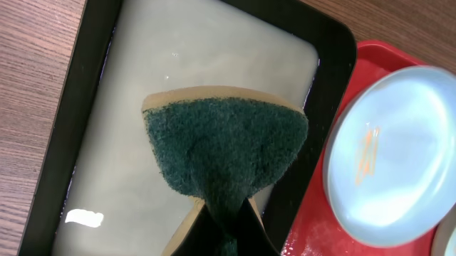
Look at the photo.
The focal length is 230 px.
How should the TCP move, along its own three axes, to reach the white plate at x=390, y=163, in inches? right: 7.0 inches, down: 2.9 inches and forward: 5.5 inches
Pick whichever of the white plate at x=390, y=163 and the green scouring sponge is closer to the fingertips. the green scouring sponge
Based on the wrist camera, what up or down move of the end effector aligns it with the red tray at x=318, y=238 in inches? down: 5.7 inches
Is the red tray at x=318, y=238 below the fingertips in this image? yes
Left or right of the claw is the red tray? right
